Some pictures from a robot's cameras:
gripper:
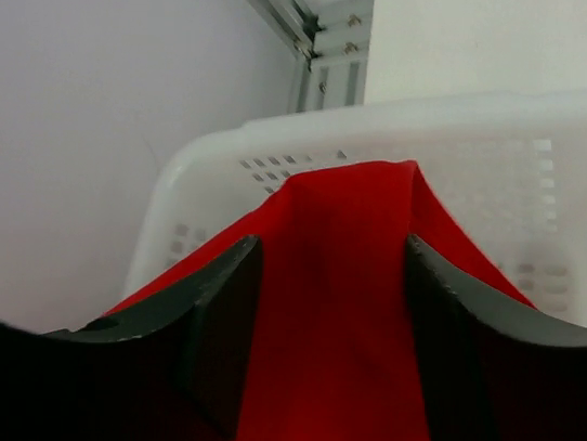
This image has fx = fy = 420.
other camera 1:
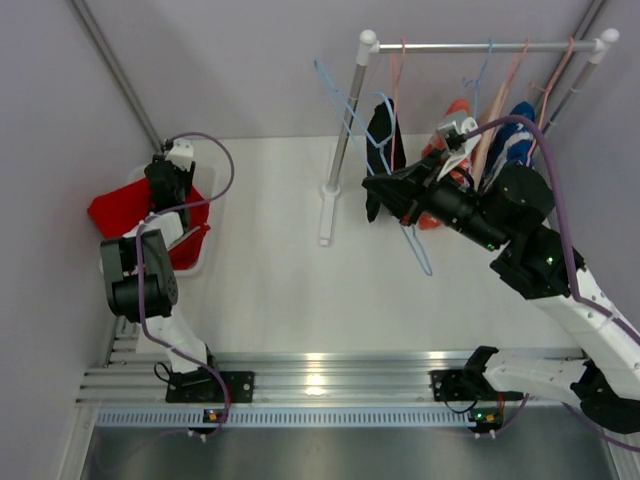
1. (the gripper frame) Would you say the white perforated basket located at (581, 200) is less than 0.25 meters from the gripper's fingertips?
Yes.
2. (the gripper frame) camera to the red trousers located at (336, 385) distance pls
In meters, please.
About 0.151 meters.
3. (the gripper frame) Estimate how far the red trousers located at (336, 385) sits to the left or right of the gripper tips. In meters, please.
Right: 0.003 meters.
